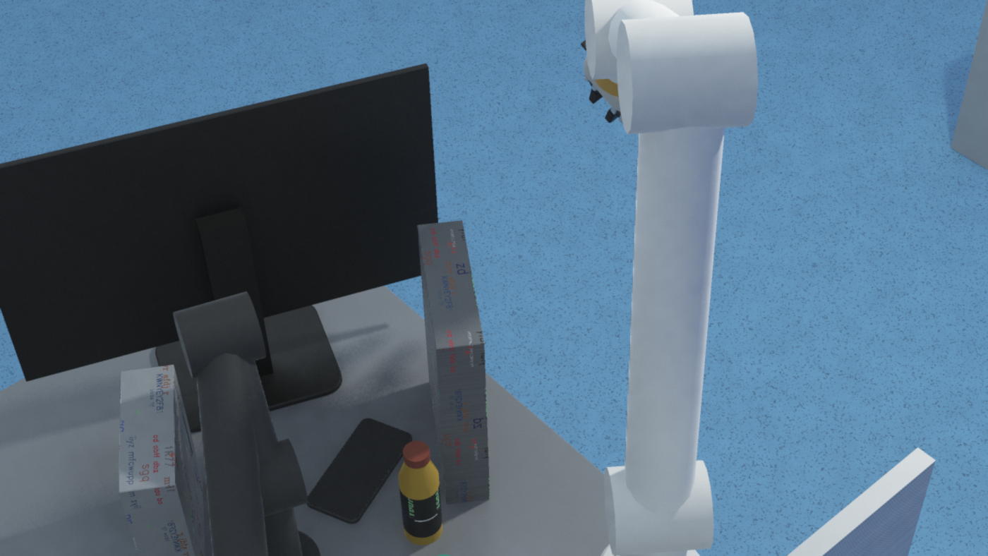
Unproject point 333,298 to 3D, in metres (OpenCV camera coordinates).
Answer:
(-0.206, 0.026, 2.005)

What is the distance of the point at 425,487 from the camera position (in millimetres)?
1766

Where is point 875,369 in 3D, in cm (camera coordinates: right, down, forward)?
(76.5, 18.3, 313.0)

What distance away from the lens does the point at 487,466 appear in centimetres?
183.8

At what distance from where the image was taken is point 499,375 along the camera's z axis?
313.8 centimetres

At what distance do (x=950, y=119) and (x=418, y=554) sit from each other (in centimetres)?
229.0

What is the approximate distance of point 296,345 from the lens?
205.5 cm

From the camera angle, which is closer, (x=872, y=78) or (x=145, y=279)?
(x=145, y=279)

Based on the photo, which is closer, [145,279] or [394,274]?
[145,279]

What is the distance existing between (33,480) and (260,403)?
426mm

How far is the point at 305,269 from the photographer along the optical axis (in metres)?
1.955

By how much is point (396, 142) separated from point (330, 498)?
1.427 ft

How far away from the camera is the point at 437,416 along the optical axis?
6.049ft

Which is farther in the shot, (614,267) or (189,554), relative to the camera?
(614,267)

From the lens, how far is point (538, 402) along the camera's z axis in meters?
3.086

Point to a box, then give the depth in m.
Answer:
[455, 360], 1.700 m

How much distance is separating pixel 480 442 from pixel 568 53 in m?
2.221

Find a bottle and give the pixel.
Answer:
(420, 495)

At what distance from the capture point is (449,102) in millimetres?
3757
